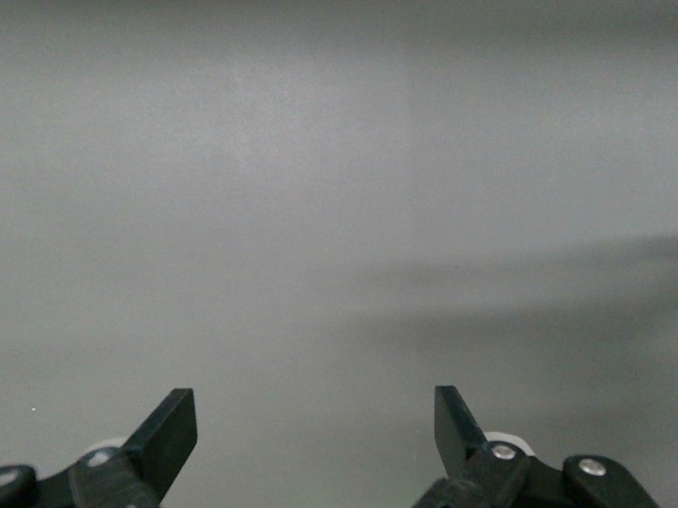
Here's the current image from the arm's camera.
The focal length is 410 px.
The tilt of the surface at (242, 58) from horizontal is 0°.
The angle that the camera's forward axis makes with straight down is 10°.
